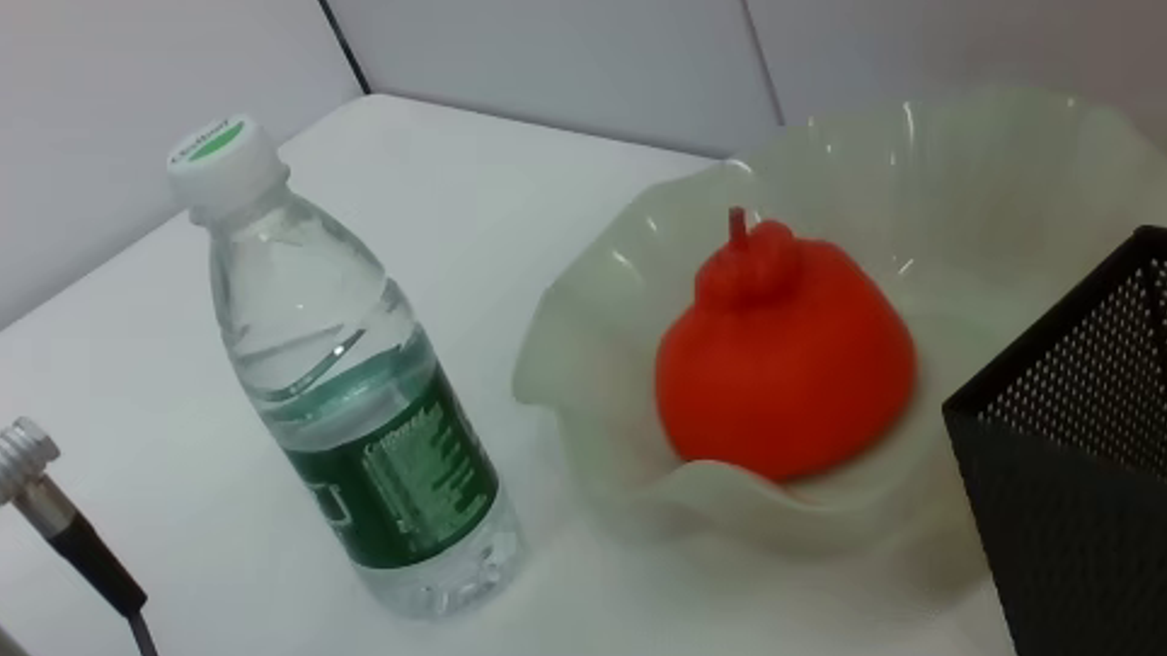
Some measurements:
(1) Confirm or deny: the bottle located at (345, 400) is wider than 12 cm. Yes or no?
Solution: no
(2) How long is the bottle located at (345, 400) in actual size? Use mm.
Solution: 178 mm or so.
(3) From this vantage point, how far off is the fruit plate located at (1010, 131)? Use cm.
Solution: That's 50.0 cm.
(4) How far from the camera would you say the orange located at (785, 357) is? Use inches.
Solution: About 18.0 in.
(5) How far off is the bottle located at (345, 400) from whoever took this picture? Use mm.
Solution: I'd say 447 mm.
